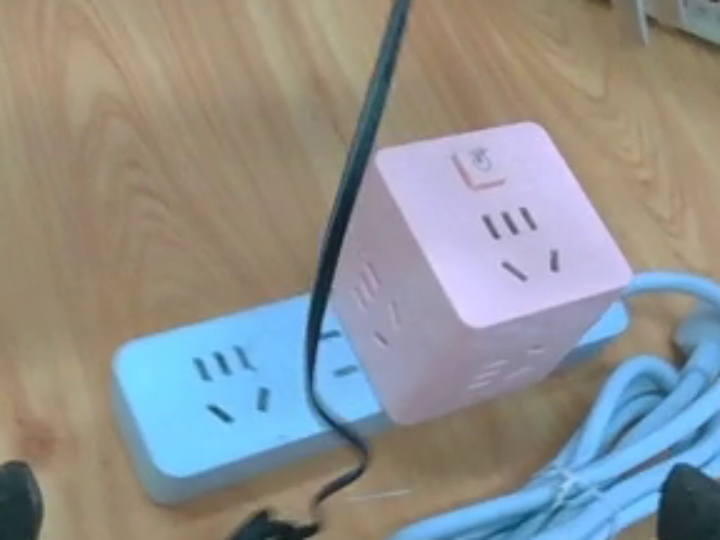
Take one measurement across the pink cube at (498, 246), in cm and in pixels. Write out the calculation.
True size ~ 7.9 cm
Endpoints: (343, 319), (590, 204)
Apparent size = sqrt((590 - 343)**2 + (319 - 204)**2) = 272 px
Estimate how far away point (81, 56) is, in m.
0.384
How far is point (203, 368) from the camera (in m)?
0.310
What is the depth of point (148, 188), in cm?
36.7
